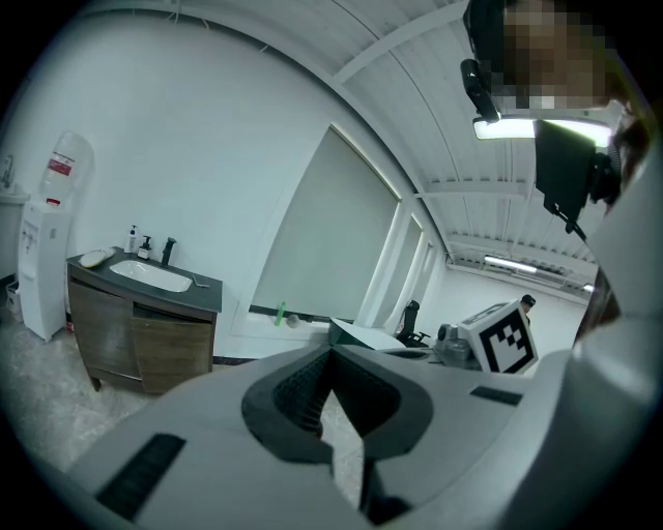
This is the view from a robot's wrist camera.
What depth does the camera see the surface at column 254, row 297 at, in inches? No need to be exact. 53
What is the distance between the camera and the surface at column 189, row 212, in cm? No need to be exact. 80
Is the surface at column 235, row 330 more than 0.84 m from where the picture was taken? yes
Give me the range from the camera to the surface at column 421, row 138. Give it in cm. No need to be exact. 140
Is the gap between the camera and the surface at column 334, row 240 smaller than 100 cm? no
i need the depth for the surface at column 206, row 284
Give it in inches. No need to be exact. 33
